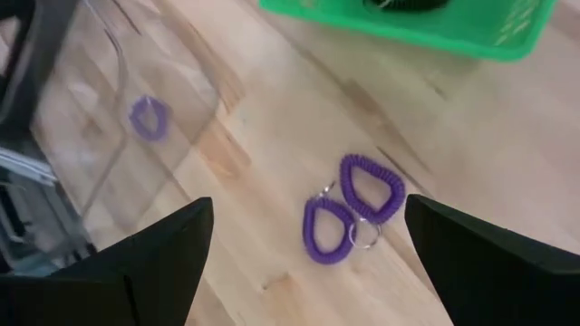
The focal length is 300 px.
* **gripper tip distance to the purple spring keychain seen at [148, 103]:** 291 millimetres
